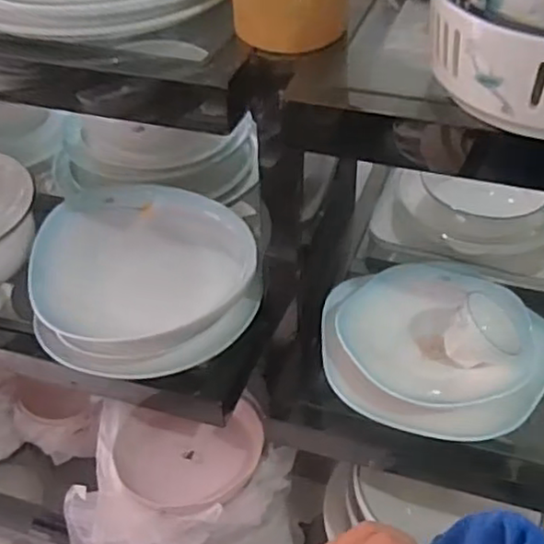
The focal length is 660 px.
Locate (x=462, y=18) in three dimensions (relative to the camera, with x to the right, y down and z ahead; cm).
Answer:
(15.1, -19.3, 54.3)

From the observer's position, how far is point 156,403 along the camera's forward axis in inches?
36.77

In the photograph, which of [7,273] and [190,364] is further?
[7,273]

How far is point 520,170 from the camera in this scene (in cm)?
121.2

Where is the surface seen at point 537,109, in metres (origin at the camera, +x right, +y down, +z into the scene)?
(0.207, -0.122, 0.526)

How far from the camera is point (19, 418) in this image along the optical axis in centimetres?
108.2

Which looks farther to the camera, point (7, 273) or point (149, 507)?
point (7, 273)

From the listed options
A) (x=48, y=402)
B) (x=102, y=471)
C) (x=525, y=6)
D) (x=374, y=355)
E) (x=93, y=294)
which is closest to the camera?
(x=525, y=6)

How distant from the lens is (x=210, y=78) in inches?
26.76

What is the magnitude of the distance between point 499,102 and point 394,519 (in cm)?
53.9

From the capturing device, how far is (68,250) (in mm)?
949

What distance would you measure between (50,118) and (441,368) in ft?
2.81

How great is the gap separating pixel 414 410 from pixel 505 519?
0.39 meters

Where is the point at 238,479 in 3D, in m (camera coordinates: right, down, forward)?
(-0.044, 0.282, 0.858)

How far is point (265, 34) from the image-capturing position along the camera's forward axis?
681 mm

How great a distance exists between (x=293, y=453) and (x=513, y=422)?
11.47 inches

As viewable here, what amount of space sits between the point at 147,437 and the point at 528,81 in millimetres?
660

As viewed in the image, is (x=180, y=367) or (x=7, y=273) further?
(x=7, y=273)

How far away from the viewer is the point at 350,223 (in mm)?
1072

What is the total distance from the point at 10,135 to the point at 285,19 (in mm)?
716

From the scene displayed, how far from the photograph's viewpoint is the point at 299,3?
0.66 m

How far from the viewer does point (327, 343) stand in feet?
2.59

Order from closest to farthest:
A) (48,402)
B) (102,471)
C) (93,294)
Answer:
(102,471), (93,294), (48,402)
